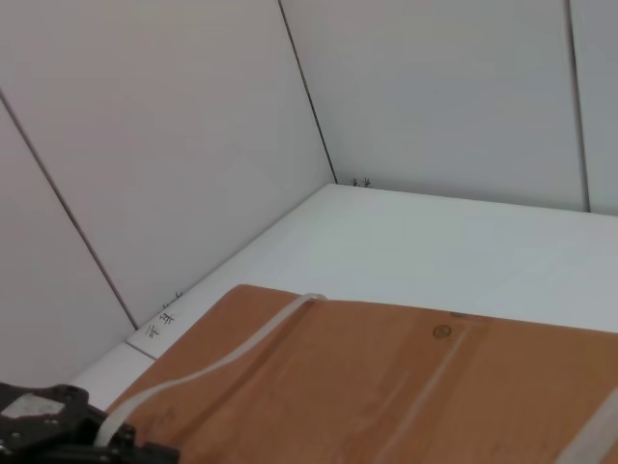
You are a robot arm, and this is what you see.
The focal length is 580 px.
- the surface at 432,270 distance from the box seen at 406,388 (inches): 8.8
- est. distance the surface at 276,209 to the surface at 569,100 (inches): 19.9
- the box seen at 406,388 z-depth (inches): 19.9
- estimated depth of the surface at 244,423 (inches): 21.1
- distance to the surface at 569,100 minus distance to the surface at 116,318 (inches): -8.2
